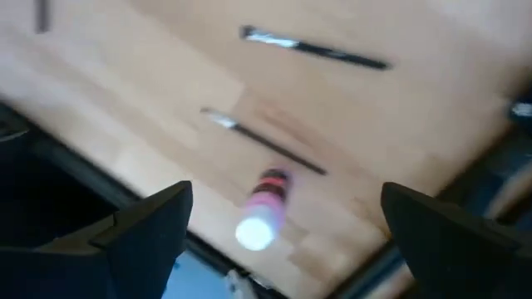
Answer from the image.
[INFO] end effector tip to the white cap @ (x=254, y=234) distance: 95mm
